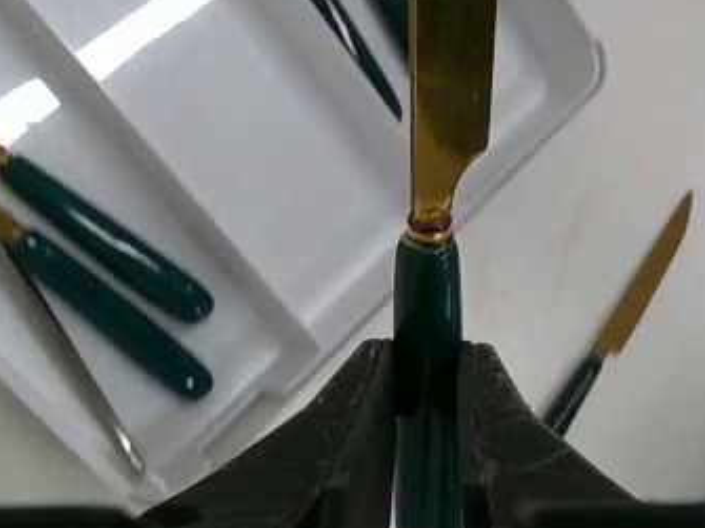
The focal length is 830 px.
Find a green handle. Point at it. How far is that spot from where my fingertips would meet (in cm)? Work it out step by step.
Where the fingertips would meet: pixel (424, 358), depth ≈ 14.9 cm
Green handle: pixel (135, 261), depth ≈ 28.5 cm
Forward = object depth - fingertip depth = 28.5 - 14.9 = 13.6 cm
Right of the fingertips ≈ -10.5 cm
Down from the fingertips ≈ -1.9 cm
Straight-line distance = √(forward² + right² + down²) = √(13.6² + (-10.5)² + (-1.9)²) = 17.3 cm
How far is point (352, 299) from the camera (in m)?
0.342
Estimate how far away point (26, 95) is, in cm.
27.7
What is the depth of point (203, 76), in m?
0.310
